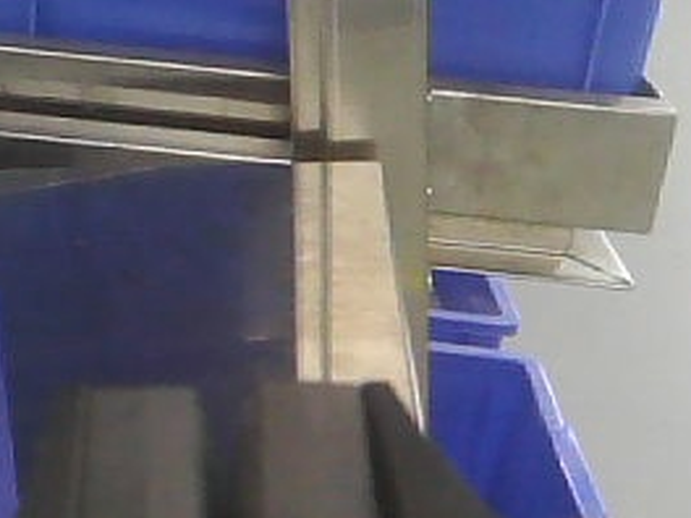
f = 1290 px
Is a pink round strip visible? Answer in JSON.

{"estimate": false}

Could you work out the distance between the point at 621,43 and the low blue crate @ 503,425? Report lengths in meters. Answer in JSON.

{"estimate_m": 0.582}

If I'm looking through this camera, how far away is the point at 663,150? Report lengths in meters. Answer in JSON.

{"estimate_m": 0.664}

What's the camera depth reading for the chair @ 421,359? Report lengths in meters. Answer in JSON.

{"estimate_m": null}

